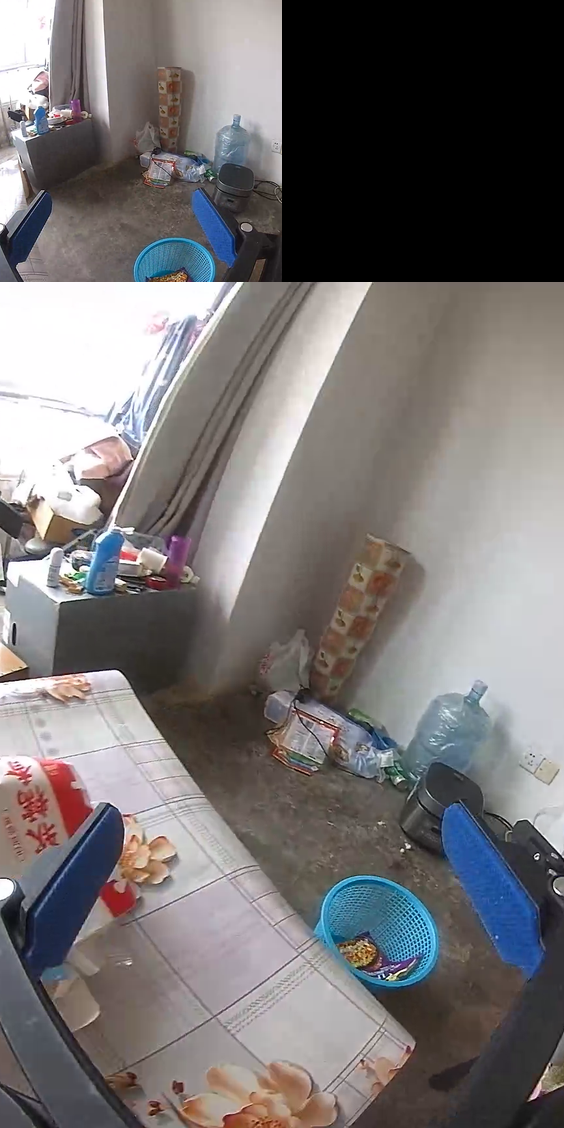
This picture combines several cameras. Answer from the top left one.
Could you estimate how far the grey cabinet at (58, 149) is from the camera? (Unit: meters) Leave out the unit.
1.12
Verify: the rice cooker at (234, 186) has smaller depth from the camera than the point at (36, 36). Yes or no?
yes
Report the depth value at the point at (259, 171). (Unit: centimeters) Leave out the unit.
118
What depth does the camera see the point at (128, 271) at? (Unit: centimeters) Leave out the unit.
59
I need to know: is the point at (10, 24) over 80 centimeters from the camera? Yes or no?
yes
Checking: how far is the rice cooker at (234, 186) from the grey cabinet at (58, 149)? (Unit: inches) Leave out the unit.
45
